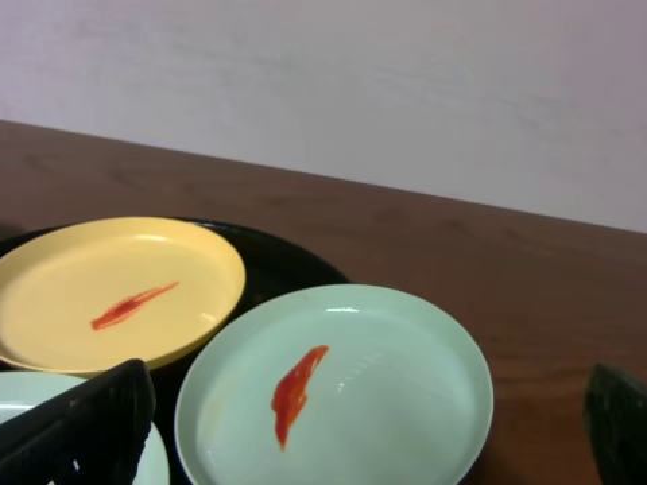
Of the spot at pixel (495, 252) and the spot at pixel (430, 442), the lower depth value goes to the spot at pixel (430, 442).
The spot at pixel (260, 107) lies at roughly five hundred seventy-six millimetres from the camera.
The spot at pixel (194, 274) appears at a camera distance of three hundred eighty-three millimetres.
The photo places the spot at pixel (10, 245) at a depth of three hundred ninety-one millimetres.
